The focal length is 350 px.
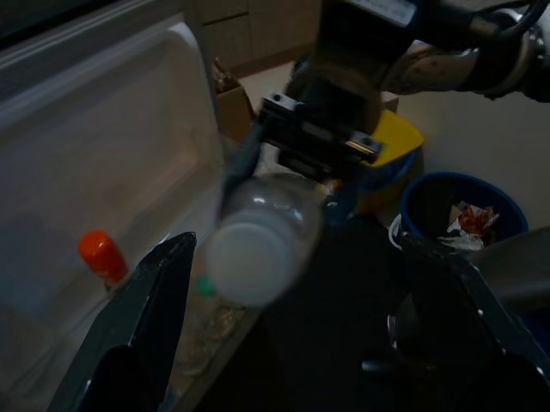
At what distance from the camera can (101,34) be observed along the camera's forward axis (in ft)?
1.032

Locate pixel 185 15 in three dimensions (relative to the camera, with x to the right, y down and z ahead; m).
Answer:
(-0.104, -0.209, 0.378)

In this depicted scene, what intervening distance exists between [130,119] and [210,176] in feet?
0.406

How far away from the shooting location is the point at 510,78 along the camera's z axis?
0.913 ft

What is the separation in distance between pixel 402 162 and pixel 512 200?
31.2 cm

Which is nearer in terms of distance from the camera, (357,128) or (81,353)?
(81,353)

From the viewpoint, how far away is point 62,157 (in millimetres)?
329

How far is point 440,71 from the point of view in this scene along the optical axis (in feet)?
0.836

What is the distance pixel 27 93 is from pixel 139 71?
0.111 meters

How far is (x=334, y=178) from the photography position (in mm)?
223

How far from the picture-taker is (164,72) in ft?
1.267

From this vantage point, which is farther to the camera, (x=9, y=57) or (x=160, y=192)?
(x=160, y=192)

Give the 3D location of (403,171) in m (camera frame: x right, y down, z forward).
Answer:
(0.393, -0.108, 1.091)

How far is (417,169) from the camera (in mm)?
1180

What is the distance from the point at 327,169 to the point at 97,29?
0.836 feet

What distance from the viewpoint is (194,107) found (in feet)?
1.386

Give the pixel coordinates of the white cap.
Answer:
(256,257)
